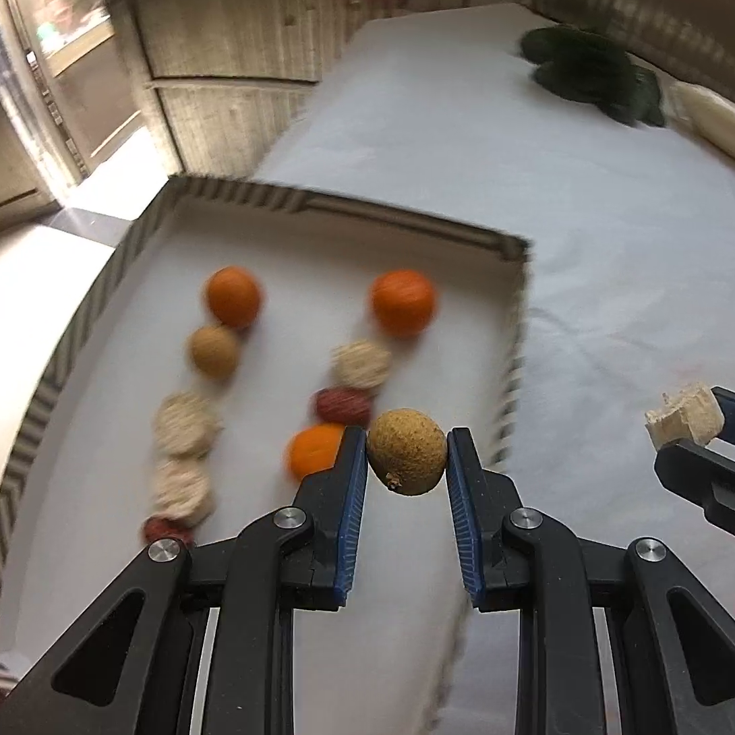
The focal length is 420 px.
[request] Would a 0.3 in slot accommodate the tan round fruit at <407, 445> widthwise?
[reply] no
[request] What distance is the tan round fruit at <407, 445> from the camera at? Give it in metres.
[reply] Roughly 0.108 m.
